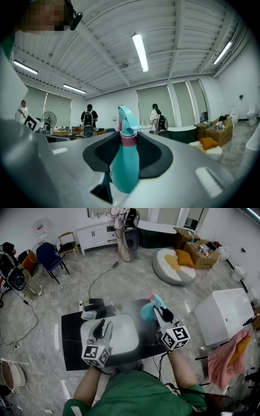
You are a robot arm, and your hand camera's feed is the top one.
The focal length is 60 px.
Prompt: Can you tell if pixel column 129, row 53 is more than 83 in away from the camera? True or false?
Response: false

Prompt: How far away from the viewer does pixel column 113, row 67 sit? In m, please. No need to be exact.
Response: about 1.74 m

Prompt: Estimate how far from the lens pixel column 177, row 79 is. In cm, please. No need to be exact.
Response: about 234 cm

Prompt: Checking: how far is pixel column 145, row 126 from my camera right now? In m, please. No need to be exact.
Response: about 2.14 m

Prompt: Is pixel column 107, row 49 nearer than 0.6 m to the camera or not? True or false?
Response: false

